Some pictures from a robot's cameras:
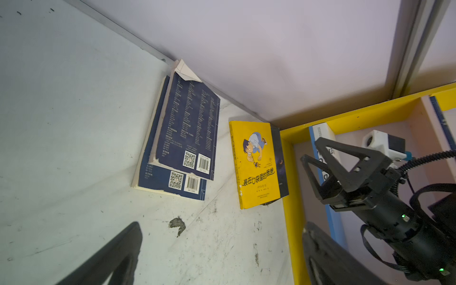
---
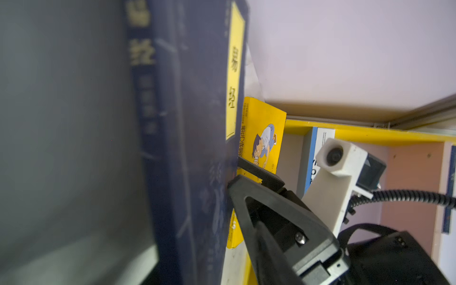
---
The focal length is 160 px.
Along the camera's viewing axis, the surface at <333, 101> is 44.2 centimeters out.
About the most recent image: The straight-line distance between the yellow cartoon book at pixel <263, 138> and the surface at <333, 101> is 30.5 centimeters.
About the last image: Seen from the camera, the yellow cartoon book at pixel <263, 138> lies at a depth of 27.4 centimeters.
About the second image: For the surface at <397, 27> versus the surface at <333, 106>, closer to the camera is the surface at <397, 27>.
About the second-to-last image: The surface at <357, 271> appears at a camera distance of 6.1 centimeters.
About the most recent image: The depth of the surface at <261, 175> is 18.6 centimeters.
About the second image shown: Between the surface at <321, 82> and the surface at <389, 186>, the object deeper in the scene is the surface at <389, 186>.
